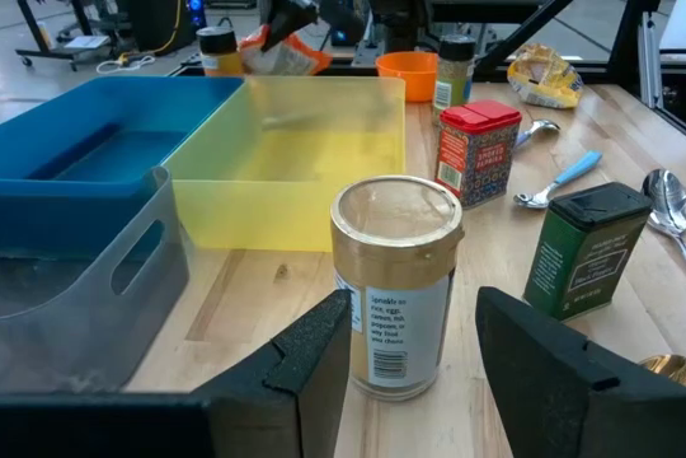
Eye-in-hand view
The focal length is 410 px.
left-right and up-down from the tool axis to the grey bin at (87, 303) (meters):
0.150 left, 0.043 down
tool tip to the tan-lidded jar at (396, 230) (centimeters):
6.6
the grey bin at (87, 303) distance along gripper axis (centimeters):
7.6
